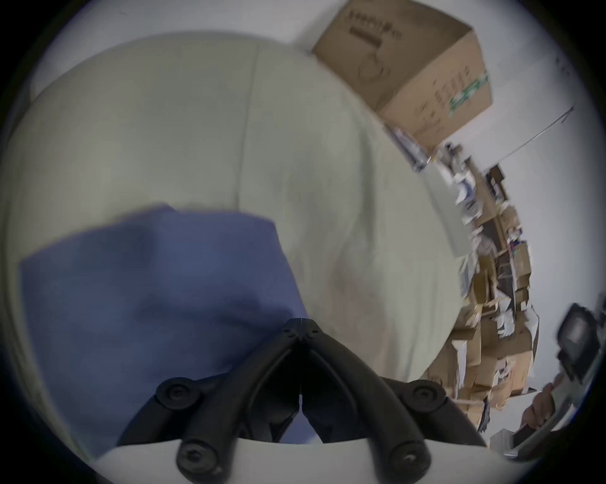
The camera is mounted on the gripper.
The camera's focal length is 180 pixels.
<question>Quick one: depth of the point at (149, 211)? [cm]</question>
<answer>Roughly 9.7 cm.</answer>
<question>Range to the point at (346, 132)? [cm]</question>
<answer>About 26.4 cm from the camera.</answer>
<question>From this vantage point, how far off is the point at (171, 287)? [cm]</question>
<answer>Maybe 9.4 cm.</answer>
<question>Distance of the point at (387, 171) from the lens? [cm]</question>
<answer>29.0 cm or so.</answer>
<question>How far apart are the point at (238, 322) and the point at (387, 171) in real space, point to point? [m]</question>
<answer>The distance is about 0.326 m.</answer>
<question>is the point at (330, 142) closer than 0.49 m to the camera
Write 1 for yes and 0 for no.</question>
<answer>1</answer>
